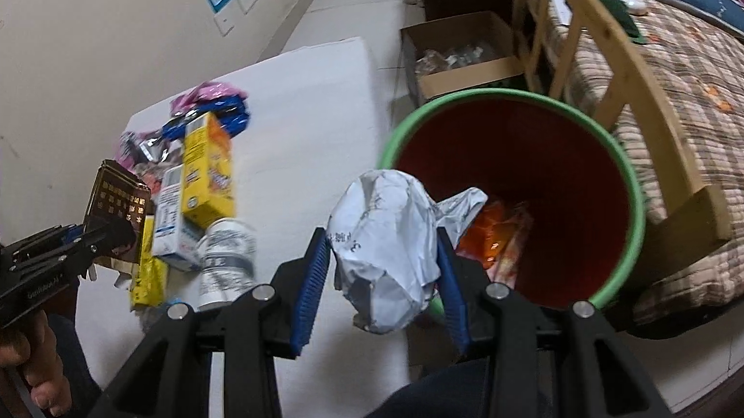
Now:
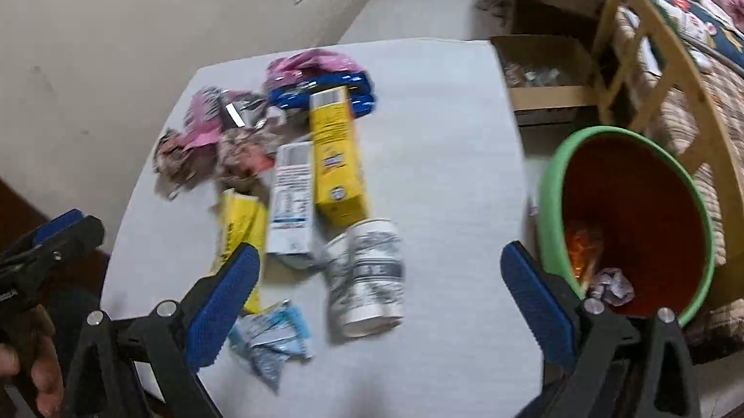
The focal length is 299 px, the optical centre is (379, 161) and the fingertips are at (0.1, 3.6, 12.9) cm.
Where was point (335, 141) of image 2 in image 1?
[195, 160]
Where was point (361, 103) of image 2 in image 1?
[238, 122]
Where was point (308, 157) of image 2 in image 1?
[180, 176]
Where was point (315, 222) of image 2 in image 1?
[184, 228]
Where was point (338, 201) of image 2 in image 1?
[193, 208]
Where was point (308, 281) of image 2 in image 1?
[196, 279]
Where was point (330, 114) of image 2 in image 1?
[195, 138]
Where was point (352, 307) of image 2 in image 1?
[201, 294]
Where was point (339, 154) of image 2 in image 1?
[196, 170]
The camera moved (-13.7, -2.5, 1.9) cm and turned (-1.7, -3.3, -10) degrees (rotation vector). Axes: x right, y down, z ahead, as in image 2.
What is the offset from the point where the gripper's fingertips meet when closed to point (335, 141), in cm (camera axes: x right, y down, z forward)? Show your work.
Match in image 1: (195, 160)
Lens distortion: too large to triangulate
Depth ≈ 26.6 cm
Right of the camera = (x − centre x) × depth / focal length = (335 − 379) × 26.6 / 299 = -3.9 cm
Down from the camera = (y − centre y) × depth / focal length = (141 − 161) × 26.6 / 299 = -1.8 cm
From the fingertips = (right, down, depth) − fingertips = (-3.9, -1.8, 26.6) − (0.1, 3.6, 12.9) = (-4.0, -5.4, 13.7) cm
Between the fingers? no
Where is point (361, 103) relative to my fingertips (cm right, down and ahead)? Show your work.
Match in image 1: (238, 122)
Lens distortion: too large to triangulate
Depth ≈ 36.0 cm
Right of the camera = (x − centre x) × depth / focal length = (361 − 379) × 36.0 / 299 = -2.2 cm
Down from the camera = (y − centre y) × depth / focal length = (103 − 161) × 36.0 / 299 = -7.0 cm
From the fingertips = (right, down, depth) − fingertips = (-2.2, -7.0, 36.0) − (0.1, 3.6, 12.9) = (-2.3, -10.6, 23.1) cm
Between the fingers? no
